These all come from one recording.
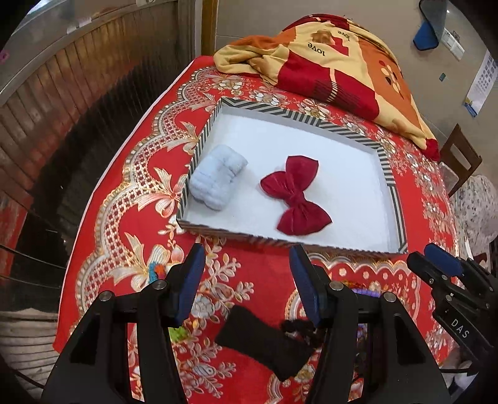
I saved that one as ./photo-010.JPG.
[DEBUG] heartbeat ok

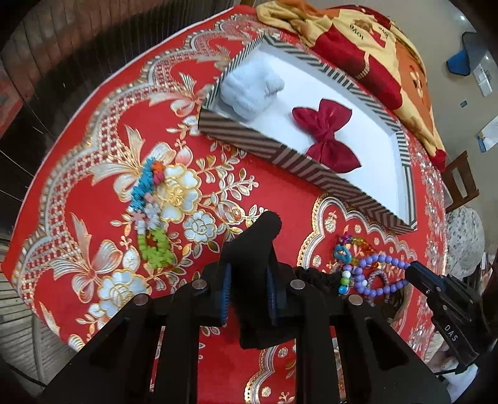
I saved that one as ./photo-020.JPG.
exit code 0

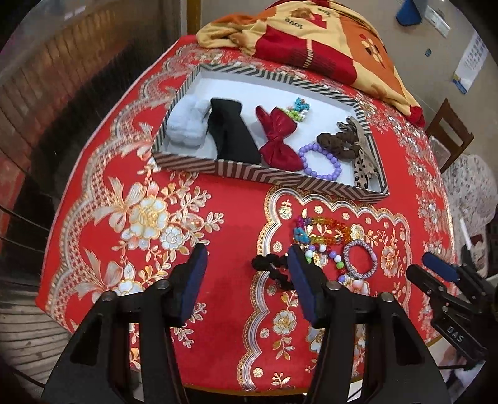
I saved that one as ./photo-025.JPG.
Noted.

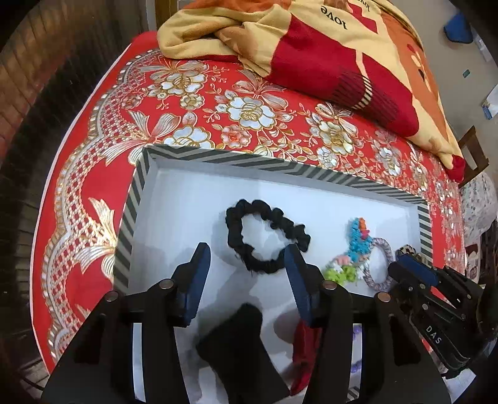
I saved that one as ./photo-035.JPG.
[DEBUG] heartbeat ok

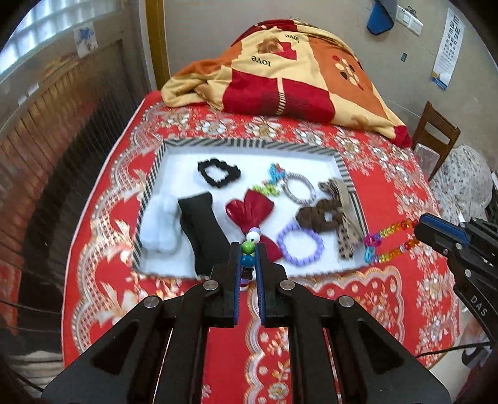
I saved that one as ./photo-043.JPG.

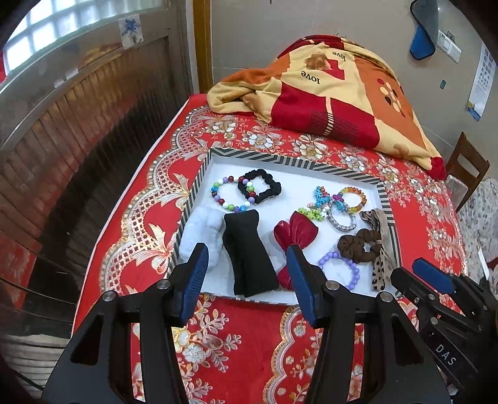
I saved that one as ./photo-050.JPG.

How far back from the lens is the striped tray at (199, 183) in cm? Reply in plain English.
Measured from the camera, the striped tray at (199, 183) is 28.9 cm away.
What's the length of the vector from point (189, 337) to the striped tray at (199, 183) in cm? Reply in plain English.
Measured point to point, point (189, 337) and the striped tray at (199, 183) are 22.4 cm apart.
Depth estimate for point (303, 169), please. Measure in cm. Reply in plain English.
Judging by eye, point (303, 169) is 32.7 cm from the camera.
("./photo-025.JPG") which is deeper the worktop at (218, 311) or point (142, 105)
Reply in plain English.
Of the worktop at (218, 311) and point (142, 105), the one sitting further away is point (142, 105).
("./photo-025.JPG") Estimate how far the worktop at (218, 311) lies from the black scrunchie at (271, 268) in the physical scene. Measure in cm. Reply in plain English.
The Euclidean distance from the black scrunchie at (271, 268) to the worktop at (218, 311) measures 7.5 cm.
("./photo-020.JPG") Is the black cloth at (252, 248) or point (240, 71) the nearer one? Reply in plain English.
Between the black cloth at (252, 248) and point (240, 71), the lens is nearest to the black cloth at (252, 248).
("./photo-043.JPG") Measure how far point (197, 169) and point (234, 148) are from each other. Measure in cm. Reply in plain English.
Point (197, 169) and point (234, 148) are 8.2 cm apart.
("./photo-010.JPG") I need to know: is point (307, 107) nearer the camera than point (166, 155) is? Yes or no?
No
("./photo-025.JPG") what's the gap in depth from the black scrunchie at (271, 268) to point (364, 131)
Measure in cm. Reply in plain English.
The distance from the camera to point (364, 131) exceeds that to the black scrunchie at (271, 268) by 11.6 cm.
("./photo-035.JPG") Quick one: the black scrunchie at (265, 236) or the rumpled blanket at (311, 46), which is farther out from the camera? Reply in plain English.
When the rumpled blanket at (311, 46) and the black scrunchie at (265, 236) are compared by camera distance, the farther is the rumpled blanket.
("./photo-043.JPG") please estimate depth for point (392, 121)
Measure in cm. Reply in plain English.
Seen from the camera, point (392, 121) lies at a depth of 45.4 cm.
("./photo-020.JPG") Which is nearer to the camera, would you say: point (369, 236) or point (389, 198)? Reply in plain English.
Of point (369, 236) and point (389, 198), the one in front from the camera's view is point (369, 236).
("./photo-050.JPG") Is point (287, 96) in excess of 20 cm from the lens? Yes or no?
Yes
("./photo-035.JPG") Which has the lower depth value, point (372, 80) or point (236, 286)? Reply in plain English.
Of point (372, 80) and point (236, 286), the camera is closer to point (236, 286).
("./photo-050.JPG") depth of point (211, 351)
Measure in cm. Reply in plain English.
Point (211, 351) appears at a camera distance of 18.4 cm.
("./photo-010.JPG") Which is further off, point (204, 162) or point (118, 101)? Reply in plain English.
As for point (204, 162) and point (118, 101), the farther away is point (118, 101).
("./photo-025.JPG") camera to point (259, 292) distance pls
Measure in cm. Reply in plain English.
Judging by eye, point (259, 292) is 19.6 cm from the camera.
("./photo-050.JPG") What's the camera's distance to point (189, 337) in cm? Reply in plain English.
Point (189, 337) appears at a camera distance of 19.1 cm.
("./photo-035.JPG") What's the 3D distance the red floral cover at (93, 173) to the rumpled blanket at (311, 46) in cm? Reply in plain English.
Straight-line distance, the red floral cover at (93, 173) to the rumpled blanket at (311, 46): 31.5 cm.
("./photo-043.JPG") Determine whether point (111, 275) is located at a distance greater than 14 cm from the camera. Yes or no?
Yes
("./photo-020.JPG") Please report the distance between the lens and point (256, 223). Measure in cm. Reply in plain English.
Point (256, 223) sits 12.1 cm from the camera.
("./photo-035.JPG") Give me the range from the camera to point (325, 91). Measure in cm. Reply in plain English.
The camera is separated from point (325, 91) by 20.4 cm.
